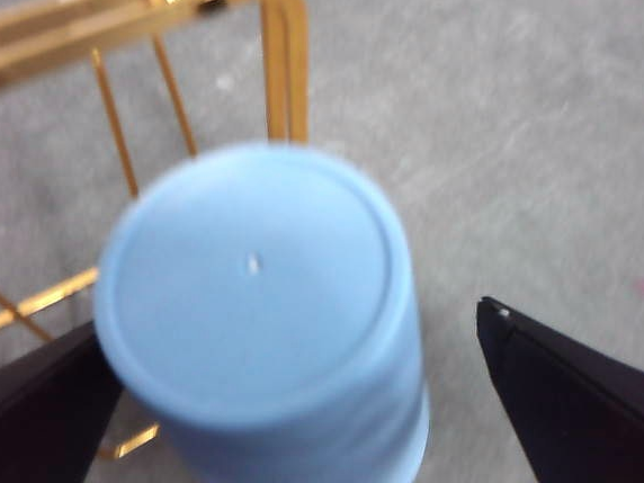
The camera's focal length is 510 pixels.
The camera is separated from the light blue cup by 8.7 centimeters.
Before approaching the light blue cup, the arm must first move 1.0 centimeters left and 2.5 centimeters up.
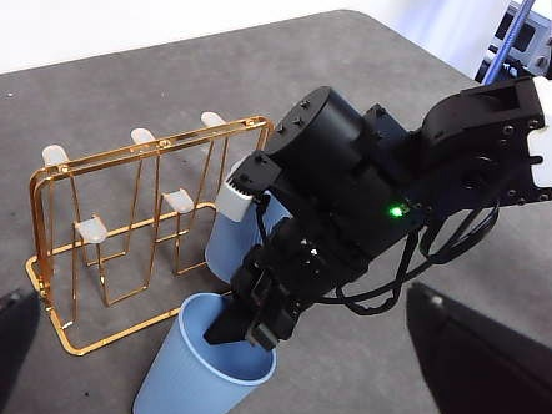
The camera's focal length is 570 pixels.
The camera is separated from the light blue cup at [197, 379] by 38.7 centimeters.
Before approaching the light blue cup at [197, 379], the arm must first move 1.6 centimeters left and 18.5 centimeters down.
